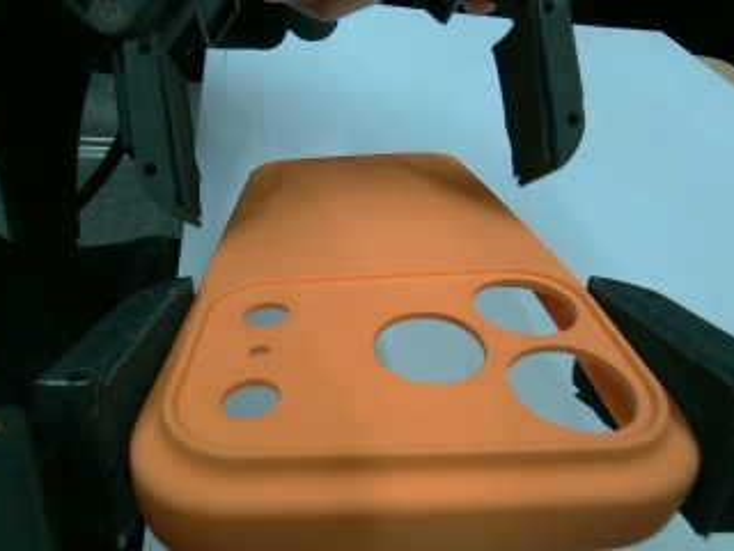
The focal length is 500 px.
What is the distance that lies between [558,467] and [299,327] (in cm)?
4.0

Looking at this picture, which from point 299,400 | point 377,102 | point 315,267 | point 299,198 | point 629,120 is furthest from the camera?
point 629,120

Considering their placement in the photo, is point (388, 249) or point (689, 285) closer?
point (388, 249)

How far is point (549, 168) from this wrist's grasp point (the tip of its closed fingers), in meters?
0.050

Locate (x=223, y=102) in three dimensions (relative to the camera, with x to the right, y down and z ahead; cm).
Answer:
(-9.9, -11.9, 33.8)

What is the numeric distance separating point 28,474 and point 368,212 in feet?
0.281

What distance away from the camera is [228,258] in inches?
3.82

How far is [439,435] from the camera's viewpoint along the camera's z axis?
0.195 ft

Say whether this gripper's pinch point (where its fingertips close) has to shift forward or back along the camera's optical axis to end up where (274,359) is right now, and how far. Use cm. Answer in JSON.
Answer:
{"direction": "back", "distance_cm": 4.2}

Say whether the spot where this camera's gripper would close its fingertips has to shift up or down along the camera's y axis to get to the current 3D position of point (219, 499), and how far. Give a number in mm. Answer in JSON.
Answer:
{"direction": "down", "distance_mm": 18}

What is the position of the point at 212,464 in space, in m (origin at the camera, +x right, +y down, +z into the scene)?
(-0.018, 0.022, 0.056)

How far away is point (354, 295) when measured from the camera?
0.085 meters

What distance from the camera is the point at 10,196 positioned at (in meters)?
0.432

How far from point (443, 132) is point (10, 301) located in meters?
0.287

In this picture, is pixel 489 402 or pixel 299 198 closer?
pixel 489 402

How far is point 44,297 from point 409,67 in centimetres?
32.2

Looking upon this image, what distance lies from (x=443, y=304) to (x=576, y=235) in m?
0.241

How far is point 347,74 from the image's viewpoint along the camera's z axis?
0.392m

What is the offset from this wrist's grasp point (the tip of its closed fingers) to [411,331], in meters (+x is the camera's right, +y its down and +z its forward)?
(0.016, 0.019, 0.114)

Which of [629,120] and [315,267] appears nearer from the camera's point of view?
[315,267]

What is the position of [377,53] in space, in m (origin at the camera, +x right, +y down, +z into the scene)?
(0.008, -0.190, 0.428)

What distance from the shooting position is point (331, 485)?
0.055 metres

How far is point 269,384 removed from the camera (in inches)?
2.66

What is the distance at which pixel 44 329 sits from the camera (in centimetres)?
25.5

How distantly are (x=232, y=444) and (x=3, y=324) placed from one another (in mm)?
245

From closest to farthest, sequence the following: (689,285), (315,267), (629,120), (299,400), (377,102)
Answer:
(299,400), (315,267), (689,285), (377,102), (629,120)

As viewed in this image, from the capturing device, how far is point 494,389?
0.217ft
